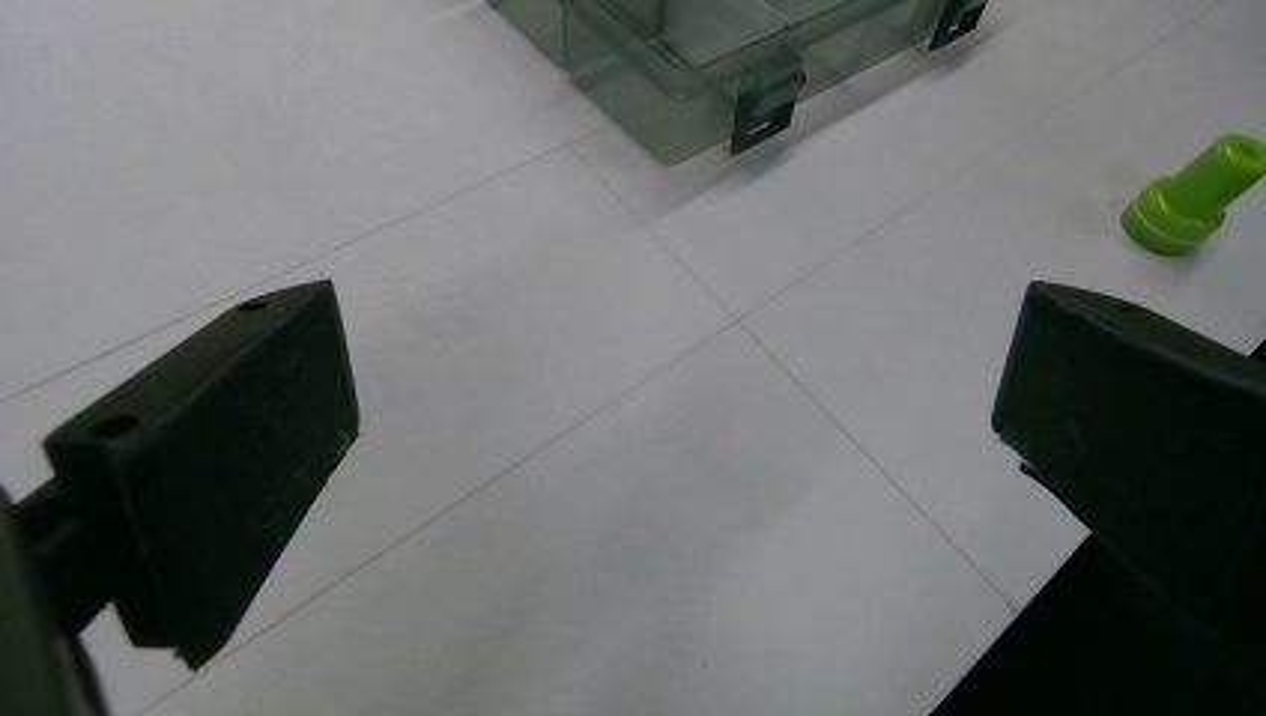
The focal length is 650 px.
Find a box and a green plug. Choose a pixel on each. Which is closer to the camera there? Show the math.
Box: at (715, 73), depth ≈ 20.0 cm
Green plug: at (1174, 216), depth ≈ 22.2 cm
Depths: 20.0 < 22.2
Answer: box
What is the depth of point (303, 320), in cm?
7.8
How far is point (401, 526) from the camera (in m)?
0.162
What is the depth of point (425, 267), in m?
0.203
